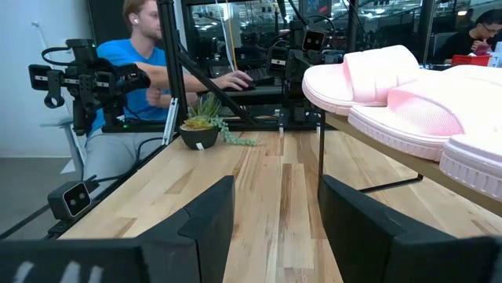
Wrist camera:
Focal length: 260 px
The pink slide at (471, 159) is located 13.4 cm from the end effector's fingertips.
